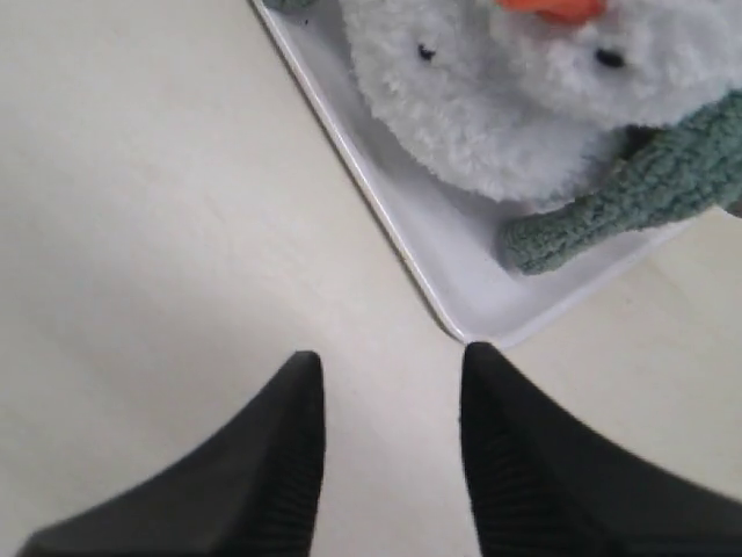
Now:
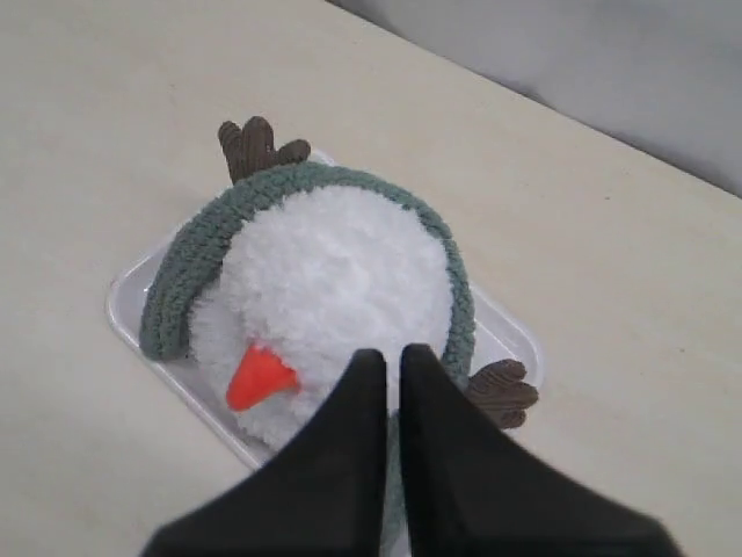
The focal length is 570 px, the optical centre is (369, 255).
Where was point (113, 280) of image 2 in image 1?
out of view
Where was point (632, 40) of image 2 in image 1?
out of view
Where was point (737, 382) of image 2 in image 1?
out of view
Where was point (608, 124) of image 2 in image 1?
out of view
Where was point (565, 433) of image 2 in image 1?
[715, 277]
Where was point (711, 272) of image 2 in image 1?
out of view
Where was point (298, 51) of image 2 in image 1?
out of view
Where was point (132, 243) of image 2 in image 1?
out of view
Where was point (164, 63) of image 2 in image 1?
out of view
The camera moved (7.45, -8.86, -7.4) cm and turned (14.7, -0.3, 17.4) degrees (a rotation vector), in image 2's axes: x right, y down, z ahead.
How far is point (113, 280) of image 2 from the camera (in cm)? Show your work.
Same point in image 1: out of view, so can't triangulate
Depth by eye ≈ 39.5 cm
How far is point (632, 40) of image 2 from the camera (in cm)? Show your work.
Same point in image 1: out of view, so can't triangulate
Depth by eye ≈ 43.3 cm
